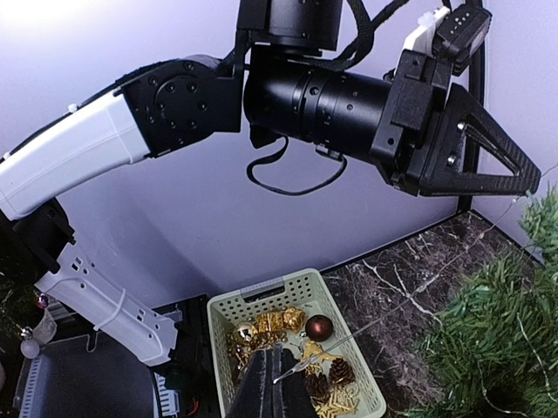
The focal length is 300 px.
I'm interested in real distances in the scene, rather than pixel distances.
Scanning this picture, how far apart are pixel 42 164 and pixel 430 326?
1.946ft

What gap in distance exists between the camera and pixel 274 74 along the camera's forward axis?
18.5 centimetres

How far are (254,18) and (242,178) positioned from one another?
378mm

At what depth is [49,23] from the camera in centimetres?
29.7

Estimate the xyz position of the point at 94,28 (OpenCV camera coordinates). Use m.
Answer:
(-0.257, -0.264, 0.327)

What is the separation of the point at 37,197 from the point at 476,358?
0.366 meters

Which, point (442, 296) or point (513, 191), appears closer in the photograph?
point (513, 191)

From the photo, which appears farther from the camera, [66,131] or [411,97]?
[66,131]

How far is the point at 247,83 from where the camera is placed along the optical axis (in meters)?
0.195

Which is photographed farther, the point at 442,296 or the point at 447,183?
the point at 442,296

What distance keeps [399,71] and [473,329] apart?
17.5 cm

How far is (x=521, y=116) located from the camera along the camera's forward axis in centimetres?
45.9

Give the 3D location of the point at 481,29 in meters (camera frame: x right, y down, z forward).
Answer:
(0.139, -0.119, 0.138)

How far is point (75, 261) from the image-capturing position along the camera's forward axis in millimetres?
284

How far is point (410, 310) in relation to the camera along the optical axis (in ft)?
1.628

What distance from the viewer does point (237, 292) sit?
0.517 meters

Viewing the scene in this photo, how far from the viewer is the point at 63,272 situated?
0.859 feet
